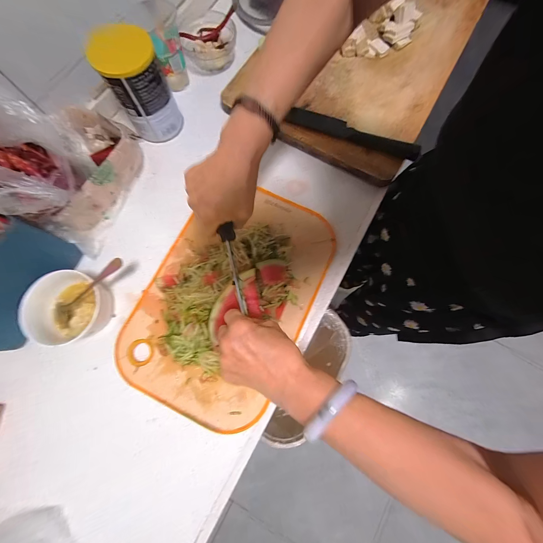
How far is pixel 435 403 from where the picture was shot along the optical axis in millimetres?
1106

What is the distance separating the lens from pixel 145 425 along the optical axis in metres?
0.373

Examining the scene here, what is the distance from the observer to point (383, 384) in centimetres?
111.7

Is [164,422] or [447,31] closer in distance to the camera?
[164,422]

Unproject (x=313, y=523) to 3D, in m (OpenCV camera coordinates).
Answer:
(0.178, 1.060, 0.996)

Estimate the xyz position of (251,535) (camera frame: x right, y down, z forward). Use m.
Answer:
(-0.085, 1.103, 0.990)

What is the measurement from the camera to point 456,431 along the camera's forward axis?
1.075m

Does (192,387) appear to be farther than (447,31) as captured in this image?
No

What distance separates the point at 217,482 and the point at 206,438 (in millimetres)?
62

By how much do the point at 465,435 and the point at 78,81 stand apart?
70.07 inches

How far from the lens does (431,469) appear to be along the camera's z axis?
18.2 cm

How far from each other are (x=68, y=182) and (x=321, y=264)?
1.407 ft

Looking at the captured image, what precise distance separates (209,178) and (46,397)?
1.444 feet

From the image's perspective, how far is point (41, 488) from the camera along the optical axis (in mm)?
353

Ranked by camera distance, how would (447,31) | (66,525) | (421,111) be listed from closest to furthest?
(66,525) → (421,111) → (447,31)

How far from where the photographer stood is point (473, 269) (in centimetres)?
38.6

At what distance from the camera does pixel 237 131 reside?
24.6cm

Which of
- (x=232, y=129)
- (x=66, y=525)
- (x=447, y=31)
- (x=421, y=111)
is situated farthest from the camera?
(x=447, y=31)

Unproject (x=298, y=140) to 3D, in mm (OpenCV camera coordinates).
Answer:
(54, -260, 470)

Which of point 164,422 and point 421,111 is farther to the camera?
point 421,111

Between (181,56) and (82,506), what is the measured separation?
31.34 inches

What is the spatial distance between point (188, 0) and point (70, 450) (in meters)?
0.924

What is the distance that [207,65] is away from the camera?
51.9 centimetres
